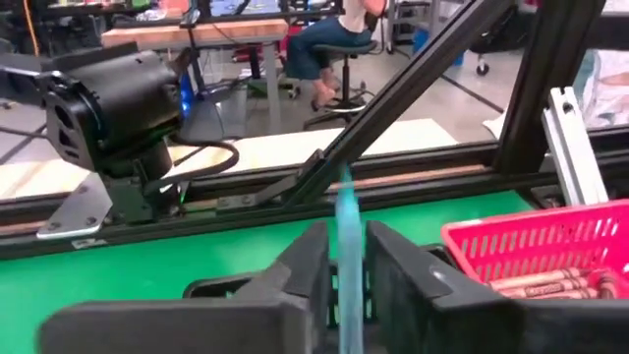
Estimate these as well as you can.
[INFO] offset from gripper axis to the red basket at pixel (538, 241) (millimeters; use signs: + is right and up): (139, -56)
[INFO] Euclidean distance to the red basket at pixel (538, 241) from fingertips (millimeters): 175
